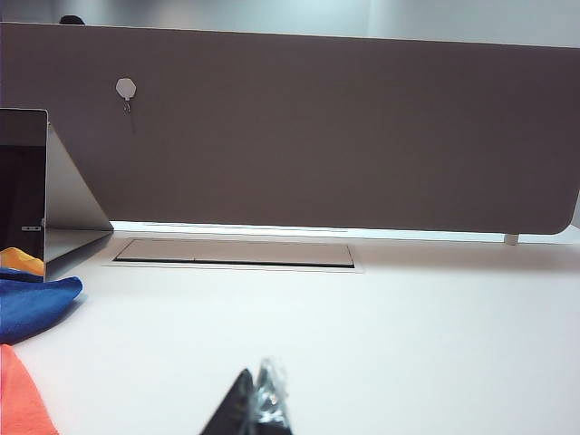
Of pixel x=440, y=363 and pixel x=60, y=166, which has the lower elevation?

pixel x=440, y=363

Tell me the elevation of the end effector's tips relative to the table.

7.8 inches

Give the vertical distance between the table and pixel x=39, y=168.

5.8 inches

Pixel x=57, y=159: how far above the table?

6.1 inches

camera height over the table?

10.4 inches

